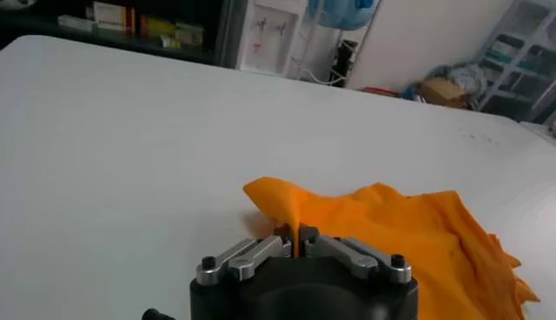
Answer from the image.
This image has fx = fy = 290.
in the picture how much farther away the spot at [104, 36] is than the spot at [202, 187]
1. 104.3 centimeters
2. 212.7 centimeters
1. 104.3 centimeters
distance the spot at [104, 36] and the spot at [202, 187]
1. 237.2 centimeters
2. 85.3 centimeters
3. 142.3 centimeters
3. 142.3 centimeters
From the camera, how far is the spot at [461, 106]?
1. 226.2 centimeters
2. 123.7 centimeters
1. 226.2 centimeters
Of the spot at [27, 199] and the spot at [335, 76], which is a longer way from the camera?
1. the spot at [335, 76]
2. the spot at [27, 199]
1. the spot at [335, 76]
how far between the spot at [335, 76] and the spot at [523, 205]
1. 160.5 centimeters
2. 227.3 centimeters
1. 160.5 centimeters
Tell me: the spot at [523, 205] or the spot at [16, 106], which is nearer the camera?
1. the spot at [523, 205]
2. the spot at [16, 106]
2. the spot at [16, 106]
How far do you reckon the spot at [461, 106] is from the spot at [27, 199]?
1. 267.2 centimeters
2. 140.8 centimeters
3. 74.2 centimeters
1. 267.2 centimeters
